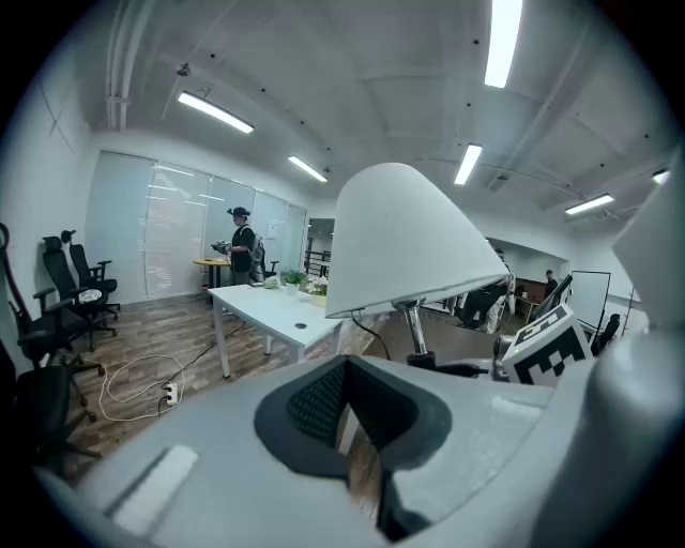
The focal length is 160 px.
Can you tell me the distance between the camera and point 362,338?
6.991 ft

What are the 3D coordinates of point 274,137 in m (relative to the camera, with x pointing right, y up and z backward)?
(-1.540, 3.032, -2.769)

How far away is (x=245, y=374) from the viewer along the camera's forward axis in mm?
1149

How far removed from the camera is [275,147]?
3.090 metres

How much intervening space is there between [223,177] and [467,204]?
5434 mm

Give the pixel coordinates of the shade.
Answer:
(413, 246)

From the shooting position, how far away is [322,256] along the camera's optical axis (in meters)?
5.097

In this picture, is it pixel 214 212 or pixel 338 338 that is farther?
pixel 214 212

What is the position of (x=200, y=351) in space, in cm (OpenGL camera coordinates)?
(-144.0, -77.3, -121.2)

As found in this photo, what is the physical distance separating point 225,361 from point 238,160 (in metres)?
3.910

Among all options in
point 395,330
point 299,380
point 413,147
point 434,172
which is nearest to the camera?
point 299,380

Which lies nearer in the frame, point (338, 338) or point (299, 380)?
point (299, 380)

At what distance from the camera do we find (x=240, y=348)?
145.7 cm

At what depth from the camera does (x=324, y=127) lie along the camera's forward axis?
8.432 ft

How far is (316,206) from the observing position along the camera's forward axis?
4891 mm

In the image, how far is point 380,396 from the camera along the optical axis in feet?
0.238

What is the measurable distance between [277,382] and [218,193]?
157.91 inches

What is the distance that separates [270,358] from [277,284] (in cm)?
81.0
